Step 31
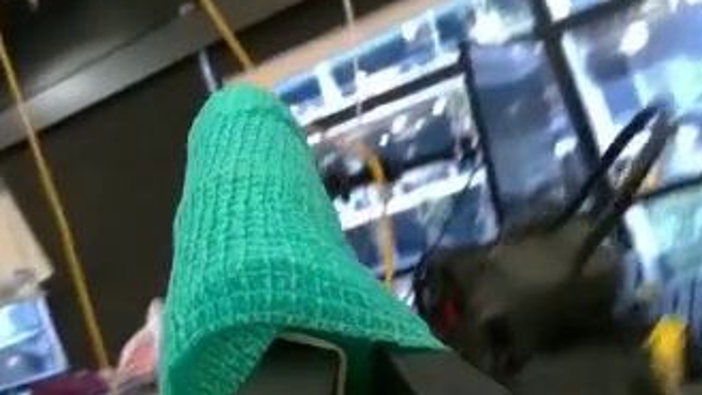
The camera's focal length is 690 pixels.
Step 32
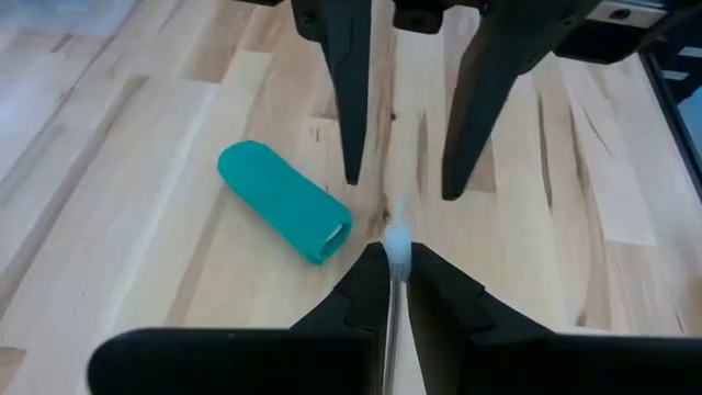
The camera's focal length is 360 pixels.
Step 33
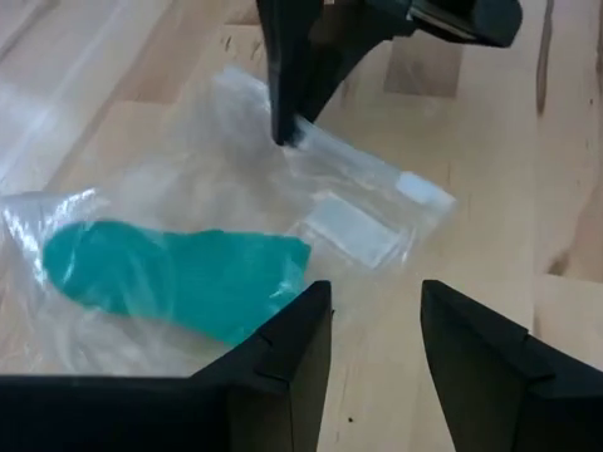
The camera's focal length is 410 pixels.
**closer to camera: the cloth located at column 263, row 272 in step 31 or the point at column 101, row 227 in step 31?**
Between the cloth located at column 263, row 272 in step 31 and the point at column 101, row 227 in step 31, the one that comes first in depth is the cloth located at column 263, row 272 in step 31.

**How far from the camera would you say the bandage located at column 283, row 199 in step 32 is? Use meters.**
Seen from the camera, the bandage located at column 283, row 199 in step 32 lies at a depth of 0.25 meters.

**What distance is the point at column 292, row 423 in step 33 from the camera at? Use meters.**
The estimated depth of the point at column 292, row 423 in step 33 from the camera is 0.06 meters.

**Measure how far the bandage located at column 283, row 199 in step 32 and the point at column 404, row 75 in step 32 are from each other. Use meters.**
Between the bandage located at column 283, row 199 in step 32 and the point at column 404, row 75 in step 32, the distance is 0.21 meters.

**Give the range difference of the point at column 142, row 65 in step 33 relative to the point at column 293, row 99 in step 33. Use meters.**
The camera's distance to the point at column 142, row 65 in step 33 is greater than its distance to the point at column 293, row 99 in step 33 by 0.11 meters.

